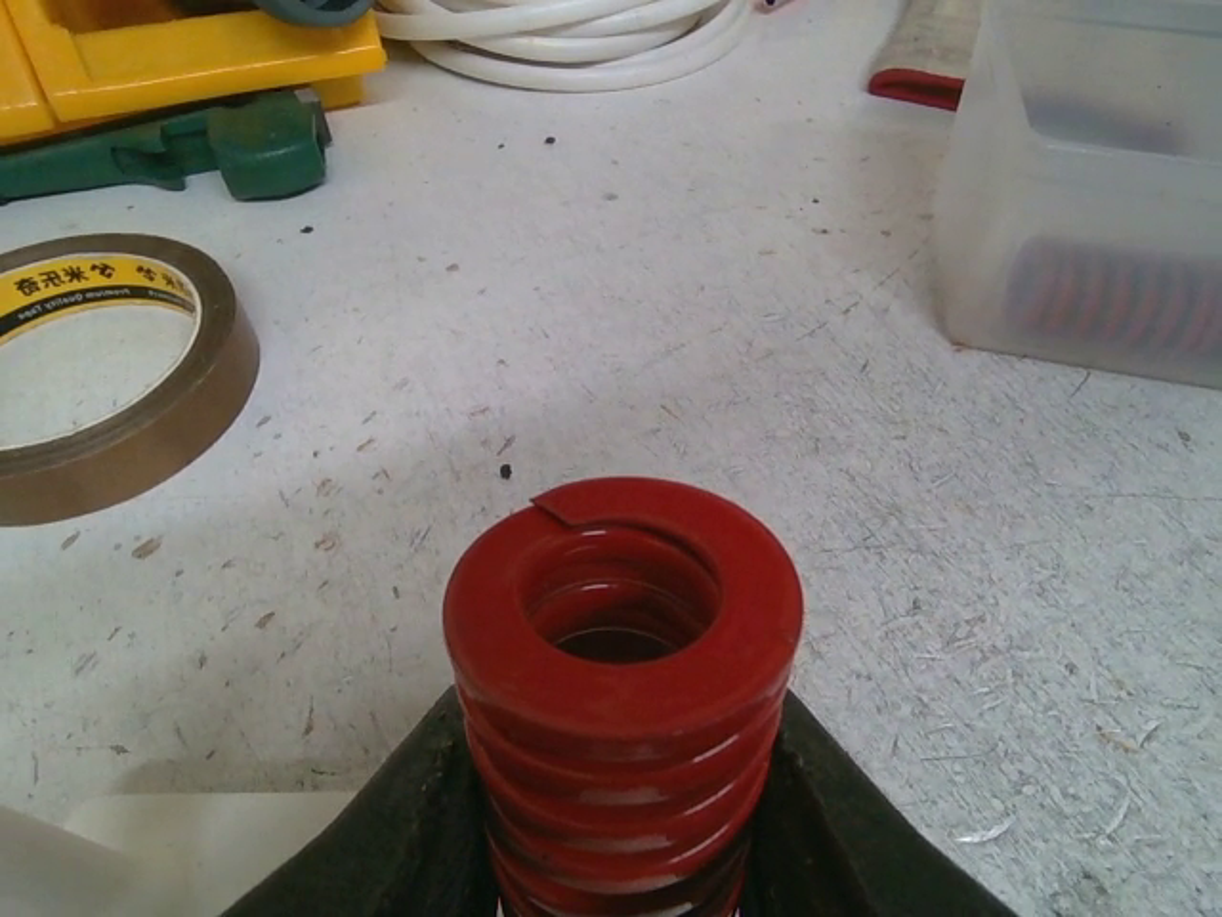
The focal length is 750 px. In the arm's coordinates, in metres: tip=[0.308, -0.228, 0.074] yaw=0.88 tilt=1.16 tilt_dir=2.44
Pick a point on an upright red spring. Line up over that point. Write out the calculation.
Upright red spring: at (621, 631)
Going straight down, the gripper lands at: (623, 858)
Offset right in the image: about 0.000 m
Offset up in the image: about 0.009 m
Image right, in the arm's axes = (cos(yaw), sin(yaw)) = (cos(0.88), sin(0.88)) = (0.637, 0.771)
Image up, in the arm's axes = (-sin(yaw), cos(yaw)) = (-0.771, 0.637)
Move = offset right * image right + offset up * image up = 0.000 * (0.637, 0.771) + 0.009 * (-0.771, 0.637) = (-0.007, 0.006) m
Goal = tip + move = (0.308, -0.228) + (-0.007, 0.006) = (0.301, -0.222) m
Distance to move = sqrt((-0.007)^2 + 0.006^2) = 0.009 m
Lined up before moving (within 0.02 m)? 0.009 < 0.02, so yes
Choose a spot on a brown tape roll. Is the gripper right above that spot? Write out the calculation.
Brown tape roll: at (115, 467)
Going straight down, the gripper lands at: (623, 858)
Offset right in the image: about -0.129 m
Offset up in the image: about 0.085 m
Image right, in the arm's axes = (cos(yaw), sin(yaw)) = (cos(0.88), sin(0.88)) = (0.637, 0.771)
Image up, in the arm's axes = (-sin(yaw), cos(yaw)) = (-0.771, 0.637)
Move = offset right * image right + offset up * image up = -0.129 * (0.637, 0.771) + 0.085 * (-0.771, 0.637) = (-0.148, -0.045) m
Goal = tip + move = (0.308, -0.228) + (-0.148, -0.045) = (0.160, -0.273) m
Distance to move = sqrt((-0.148)^2 + (-0.045)^2) = 0.155 m
Lined up (within 0.02 m)? 0.155 >= 0.02, so no
